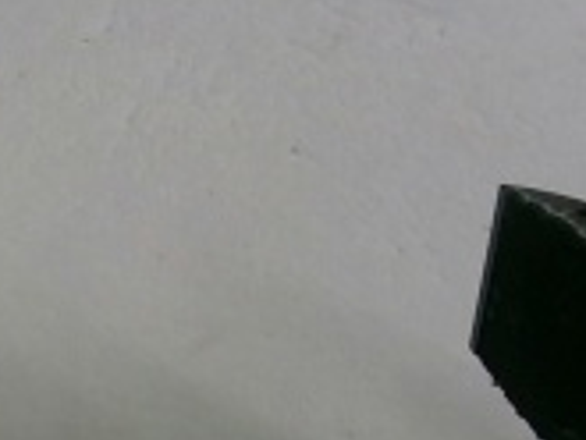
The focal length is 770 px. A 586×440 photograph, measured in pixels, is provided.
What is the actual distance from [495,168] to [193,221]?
0.070 metres

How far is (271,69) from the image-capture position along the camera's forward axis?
0.631 feet

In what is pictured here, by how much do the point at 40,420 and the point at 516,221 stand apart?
0.079 meters

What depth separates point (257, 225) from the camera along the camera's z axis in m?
0.160

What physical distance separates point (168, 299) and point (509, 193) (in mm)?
65

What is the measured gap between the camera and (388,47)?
0.206m

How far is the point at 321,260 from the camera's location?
6.20 inches

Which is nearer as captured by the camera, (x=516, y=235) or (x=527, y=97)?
(x=516, y=235)

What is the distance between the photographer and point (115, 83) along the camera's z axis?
179mm

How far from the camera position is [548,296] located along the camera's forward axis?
0.323ft

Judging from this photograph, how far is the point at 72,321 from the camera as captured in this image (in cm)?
13.6

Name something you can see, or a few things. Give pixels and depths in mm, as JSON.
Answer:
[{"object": "bare white mat", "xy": [197, 172], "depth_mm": 166}]

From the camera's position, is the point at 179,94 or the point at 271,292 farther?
the point at 179,94

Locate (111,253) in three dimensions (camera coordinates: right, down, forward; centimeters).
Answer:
(-3.6, 0.7, 14.8)

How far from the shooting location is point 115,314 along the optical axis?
139mm

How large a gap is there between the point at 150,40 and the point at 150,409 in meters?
0.099

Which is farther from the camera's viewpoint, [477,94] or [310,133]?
[477,94]

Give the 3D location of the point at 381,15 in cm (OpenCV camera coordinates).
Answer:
(2.1, -5.3, 21.5)
